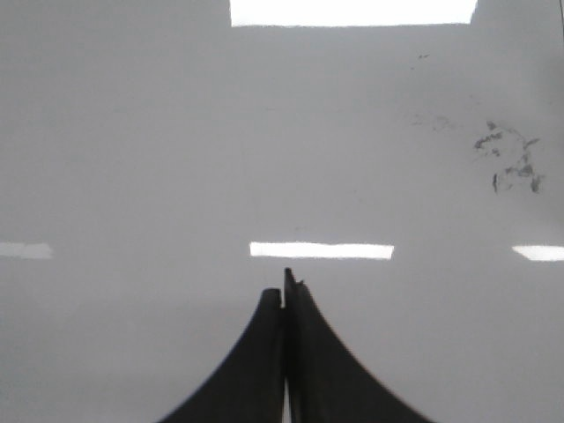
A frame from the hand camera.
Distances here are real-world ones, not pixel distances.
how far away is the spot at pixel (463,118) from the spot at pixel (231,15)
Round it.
roughly 21 cm
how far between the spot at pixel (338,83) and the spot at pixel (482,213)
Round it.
roughly 15 cm
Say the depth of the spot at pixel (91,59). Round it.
roughly 37 cm
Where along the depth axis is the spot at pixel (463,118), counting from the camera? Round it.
roughly 35 cm
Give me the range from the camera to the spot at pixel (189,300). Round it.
roughly 34 cm
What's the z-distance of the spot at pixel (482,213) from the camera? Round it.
roughly 34 cm
